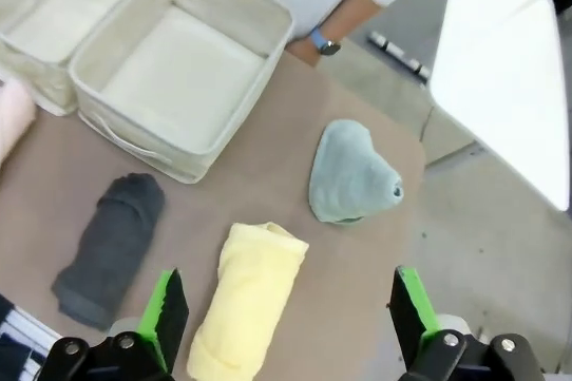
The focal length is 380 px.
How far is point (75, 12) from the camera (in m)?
0.552
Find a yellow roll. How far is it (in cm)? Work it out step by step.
Position in the image: (245, 304)
Edge pixels: (212, 297), (277, 323)
Span in the image = sqrt((277 - 212)^2 + (323 - 297)^2) = 70 px
True span ≈ 9.0 cm
Depth = focal length * true span / span in the image = 380 * 9.0 / 70 = 48.9 cm
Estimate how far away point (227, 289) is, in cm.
46.4
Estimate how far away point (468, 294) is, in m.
1.846
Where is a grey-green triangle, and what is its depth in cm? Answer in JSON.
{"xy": [350, 175], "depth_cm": 51.5}
